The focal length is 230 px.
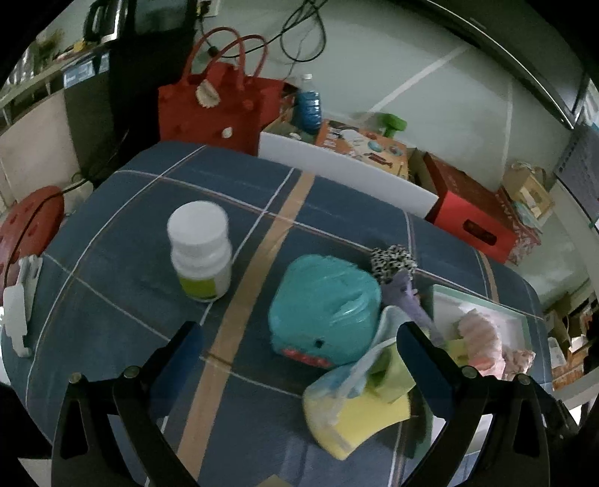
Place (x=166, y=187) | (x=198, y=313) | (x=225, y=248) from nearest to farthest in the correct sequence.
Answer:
(x=225, y=248) < (x=198, y=313) < (x=166, y=187)

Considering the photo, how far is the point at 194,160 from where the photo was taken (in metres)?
0.384

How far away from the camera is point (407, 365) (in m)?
0.089

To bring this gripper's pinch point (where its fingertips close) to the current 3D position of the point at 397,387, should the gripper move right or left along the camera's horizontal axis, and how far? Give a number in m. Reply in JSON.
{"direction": "right", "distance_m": 0.086}

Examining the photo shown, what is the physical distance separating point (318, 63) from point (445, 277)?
26.44 inches

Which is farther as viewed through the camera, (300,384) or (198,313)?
(198,313)

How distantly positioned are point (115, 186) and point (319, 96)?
590mm

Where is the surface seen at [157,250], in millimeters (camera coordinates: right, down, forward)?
(-181, -9, 257)

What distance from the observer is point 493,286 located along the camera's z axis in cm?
35.7

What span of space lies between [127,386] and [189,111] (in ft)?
1.882

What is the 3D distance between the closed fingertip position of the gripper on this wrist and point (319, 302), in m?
0.042

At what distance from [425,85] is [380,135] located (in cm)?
25.6

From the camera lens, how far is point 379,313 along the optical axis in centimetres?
17.7

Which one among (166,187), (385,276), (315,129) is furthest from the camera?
(315,129)

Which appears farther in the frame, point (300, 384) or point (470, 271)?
point (470, 271)

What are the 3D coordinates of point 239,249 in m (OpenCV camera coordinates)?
(-0.075, -0.010, 0.286)

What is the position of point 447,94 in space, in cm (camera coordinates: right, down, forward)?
(45.9, -49.9, 46.2)

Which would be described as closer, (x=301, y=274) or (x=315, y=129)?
(x=301, y=274)

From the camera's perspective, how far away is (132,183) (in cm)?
31.6

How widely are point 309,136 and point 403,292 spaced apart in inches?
17.27

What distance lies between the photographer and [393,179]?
43.2cm

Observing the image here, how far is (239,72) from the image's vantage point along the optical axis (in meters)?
0.353

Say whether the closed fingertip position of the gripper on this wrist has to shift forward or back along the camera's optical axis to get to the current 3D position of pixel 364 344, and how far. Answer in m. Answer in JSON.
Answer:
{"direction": "forward", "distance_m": 0.027}

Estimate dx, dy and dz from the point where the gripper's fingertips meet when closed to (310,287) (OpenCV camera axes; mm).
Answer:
(9, -11, 47)

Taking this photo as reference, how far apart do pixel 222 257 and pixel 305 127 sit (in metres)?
0.587

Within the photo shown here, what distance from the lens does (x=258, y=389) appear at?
19.5 centimetres

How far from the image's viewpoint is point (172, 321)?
213 millimetres
